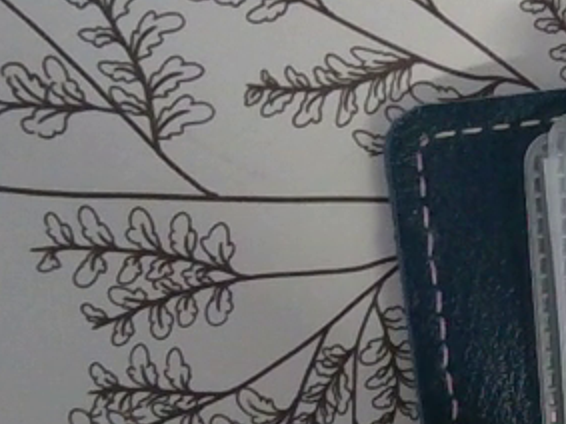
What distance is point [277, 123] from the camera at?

0.091 m

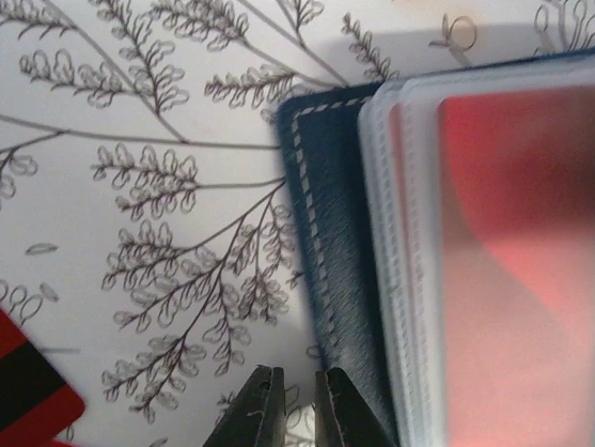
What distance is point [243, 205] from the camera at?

0.091 m

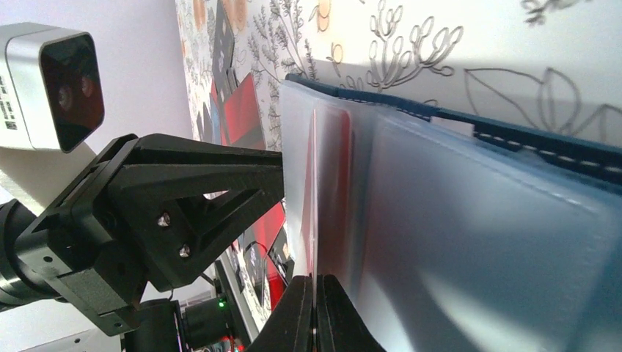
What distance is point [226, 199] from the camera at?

0.180 m

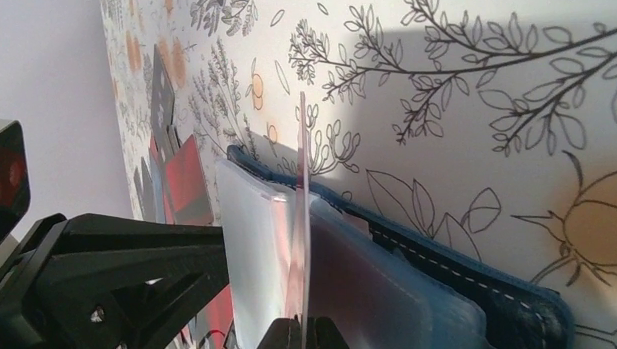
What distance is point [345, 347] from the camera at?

0.075 m

